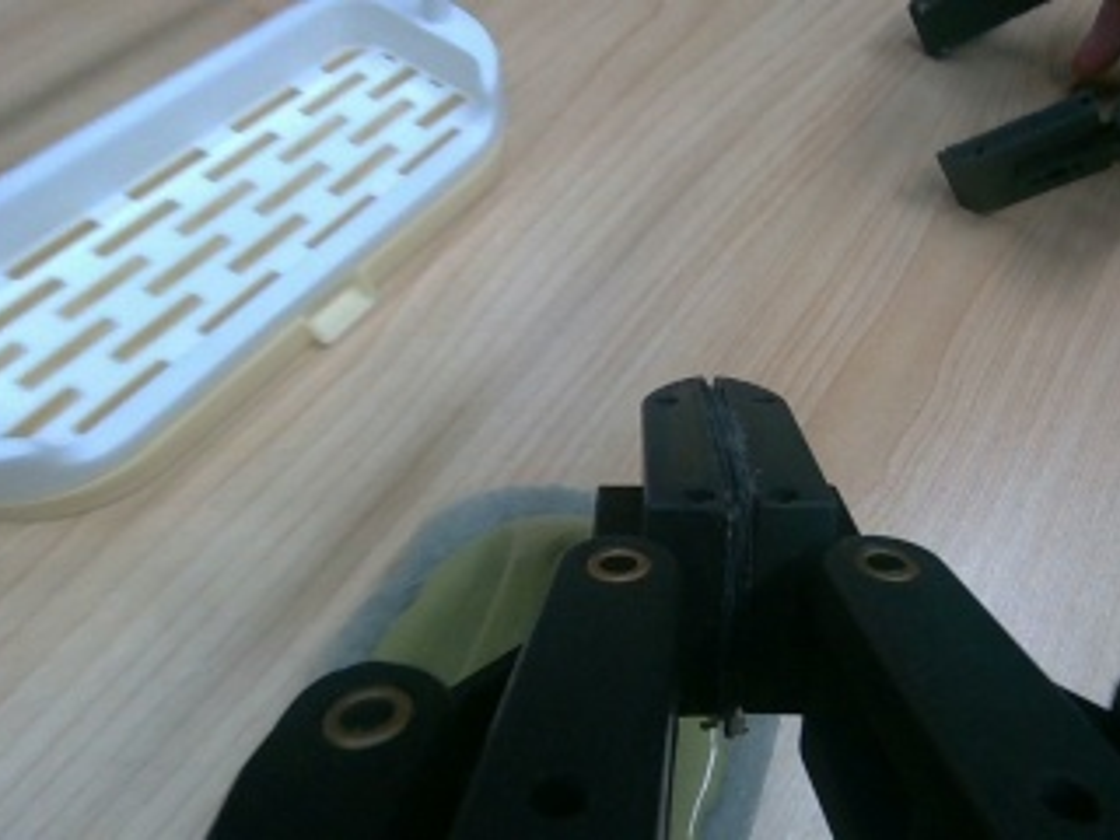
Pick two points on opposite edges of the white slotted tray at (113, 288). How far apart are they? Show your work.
Real size ~ 7.4 cm
Opposite edges: (111, 116), (264, 376)
Apparent size = sqrt((264 - 111)**2 + (376 - 116)**2) = 302 px
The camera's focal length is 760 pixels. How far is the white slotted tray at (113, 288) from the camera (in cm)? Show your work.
Distance = focal length * real size / apparent size = 760 * 7.4 / 302 = 18.6 cm
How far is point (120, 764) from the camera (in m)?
0.14
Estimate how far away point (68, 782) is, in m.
0.14
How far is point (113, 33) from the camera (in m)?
0.23
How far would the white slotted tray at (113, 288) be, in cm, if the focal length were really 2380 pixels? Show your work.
Distance = focal length * real size / apparent size = 2380 * 7.4 / 302 = 58.3 cm
